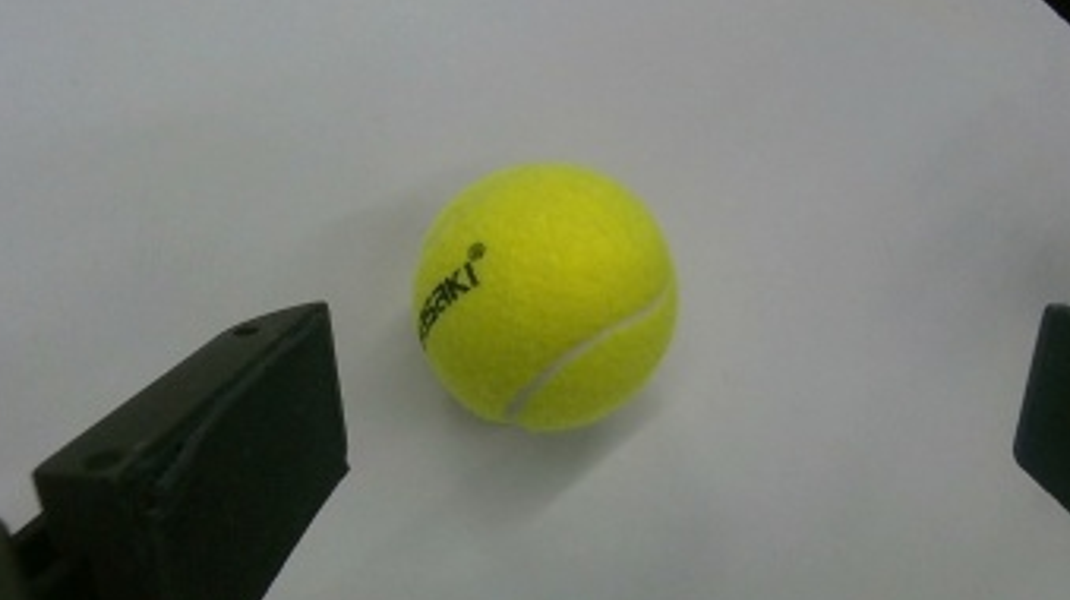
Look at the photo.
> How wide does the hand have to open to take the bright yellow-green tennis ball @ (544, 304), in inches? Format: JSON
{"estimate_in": 2.4}
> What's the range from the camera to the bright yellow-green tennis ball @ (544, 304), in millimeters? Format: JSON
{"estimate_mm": 143}
